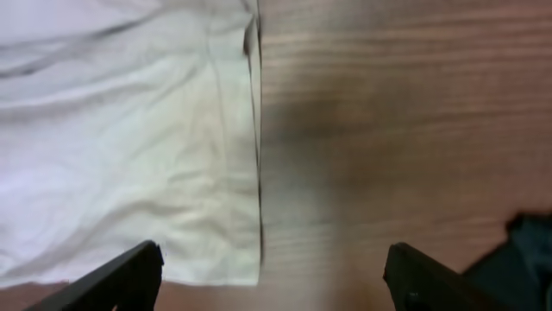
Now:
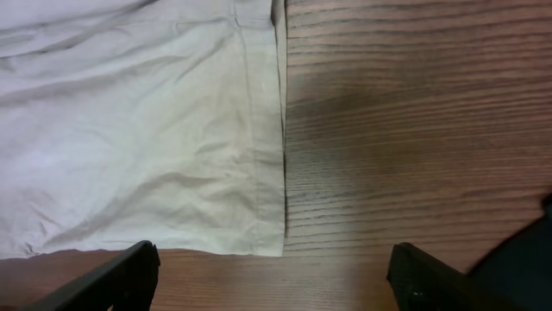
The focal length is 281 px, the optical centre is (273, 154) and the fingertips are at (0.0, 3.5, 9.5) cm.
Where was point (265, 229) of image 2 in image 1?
[240, 258]
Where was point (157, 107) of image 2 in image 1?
[127, 135]
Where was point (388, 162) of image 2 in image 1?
[362, 190]
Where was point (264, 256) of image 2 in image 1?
[239, 285]
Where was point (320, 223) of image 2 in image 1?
[296, 250]
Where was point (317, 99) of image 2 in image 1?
[292, 129]
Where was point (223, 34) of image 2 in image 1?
[196, 63]
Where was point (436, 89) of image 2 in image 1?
[407, 121]
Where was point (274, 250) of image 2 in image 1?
[250, 280]
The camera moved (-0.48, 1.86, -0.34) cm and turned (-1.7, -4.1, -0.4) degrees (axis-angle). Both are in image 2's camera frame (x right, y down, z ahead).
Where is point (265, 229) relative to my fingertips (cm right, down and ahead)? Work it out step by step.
In image 1: (240, 258)
Lens distortion: small
Without the rotation = (240, 258) rotated by (1.7, 4.1, 0.4) degrees = (260, 248)
Disparity in y = 248 - 229 = 19 px
Pixels from centre = 248 - 154 = 94 px
Depth = (focal length · move down - pixels from centre · move ahead) / disparity = (281 · 1.86 - 94 · (-0.34)) / 19 = (522.66 - (-31.96)) / 19 = 554.62 / 19 = 29.2 cm
Right of the camera = (x - centre x) · depth / focal length = (265 - 273) · 29.2 / 281 = -0.8 cm
Down from the camera = (y - centre y) · depth / focal length = (229 - 154) · 29.2 / 281 = 7.8 cm
Offset = (right, down, depth) - fingertips = (-0.8, 7.8, 29.2) - (0.0, 3.5, 9.5) = (-0.8, 4.3, 19.7) cm
Between the fingers? no
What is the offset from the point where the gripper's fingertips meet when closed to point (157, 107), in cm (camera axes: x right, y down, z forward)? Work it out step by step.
In image 1: (127, 135)
Lens distortion: small
Without the rotation = (127, 135) rotated by (1.7, 4.1, 0.4) degrees = (152, 126)
Disparity in y = 126 - 107 = 19 px
Pixels from centre = 126 - 154 = -28 px
Depth = (focal length · move down - pixels from centre · move ahead) / disparity = (281 · 1.86 - (-28) · (-0.34)) / 19 = (522.66 - 9.52) / 19 = 513.14 / 19 = 27.0 cm
Right of the camera = (x - centre x) · depth / focal length = (157 - 273) · 27.0 / 281 = -11.1 cm
Down from the camera = (y - centre y) · depth / focal length = (107 - 154) · 27.0 / 281 = -4.5 cm
Offset = (right, down, depth) - fingertips = (-11.1, -4.5, 27.0) - (0.0, 3.5, 9.5) = (-11.1, -8.0, 17.5) cm
Between the fingers? no
